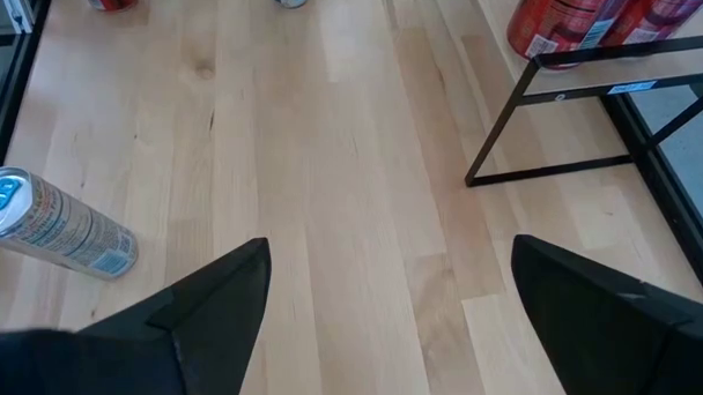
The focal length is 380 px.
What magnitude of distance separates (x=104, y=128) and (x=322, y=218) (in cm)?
28.5

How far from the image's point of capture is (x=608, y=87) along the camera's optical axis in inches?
11.41

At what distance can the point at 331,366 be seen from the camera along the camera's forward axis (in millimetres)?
335

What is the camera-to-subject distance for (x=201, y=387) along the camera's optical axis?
0.070m

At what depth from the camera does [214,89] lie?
470mm

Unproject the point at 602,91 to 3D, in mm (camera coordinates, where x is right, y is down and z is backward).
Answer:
(199, -84, -293)

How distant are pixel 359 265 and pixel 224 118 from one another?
0.239 m

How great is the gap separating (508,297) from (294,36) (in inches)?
16.49

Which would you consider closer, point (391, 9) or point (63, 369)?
point (63, 369)

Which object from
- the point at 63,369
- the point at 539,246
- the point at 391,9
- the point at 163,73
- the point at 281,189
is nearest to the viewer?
the point at 63,369

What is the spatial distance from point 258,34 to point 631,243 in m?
0.516

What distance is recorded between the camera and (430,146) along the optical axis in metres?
0.437

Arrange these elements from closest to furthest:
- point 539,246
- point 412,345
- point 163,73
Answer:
point 539,246
point 412,345
point 163,73

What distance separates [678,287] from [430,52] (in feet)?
1.250

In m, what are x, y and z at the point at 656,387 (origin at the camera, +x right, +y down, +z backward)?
(0.051, 0.032, -0.062)

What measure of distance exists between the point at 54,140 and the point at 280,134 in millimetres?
262

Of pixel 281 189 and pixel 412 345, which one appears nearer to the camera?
pixel 412 345

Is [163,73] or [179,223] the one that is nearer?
[179,223]

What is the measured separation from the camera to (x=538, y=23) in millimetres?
261

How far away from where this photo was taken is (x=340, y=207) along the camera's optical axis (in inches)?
15.82

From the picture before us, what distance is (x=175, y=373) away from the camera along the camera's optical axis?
0.061 metres

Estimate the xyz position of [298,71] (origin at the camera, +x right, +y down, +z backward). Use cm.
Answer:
(-6.8, -16.3, -48.5)

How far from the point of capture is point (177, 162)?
0.425m
